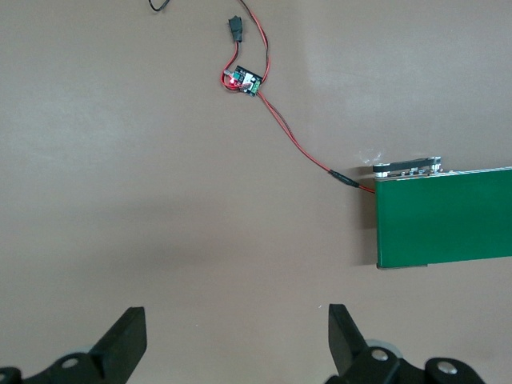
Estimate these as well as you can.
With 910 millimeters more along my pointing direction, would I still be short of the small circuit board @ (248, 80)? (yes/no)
No.
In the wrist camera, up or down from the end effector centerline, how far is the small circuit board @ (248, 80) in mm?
up by 225
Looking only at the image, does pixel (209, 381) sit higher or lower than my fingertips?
Lower.
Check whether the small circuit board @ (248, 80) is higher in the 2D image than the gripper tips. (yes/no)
Yes.
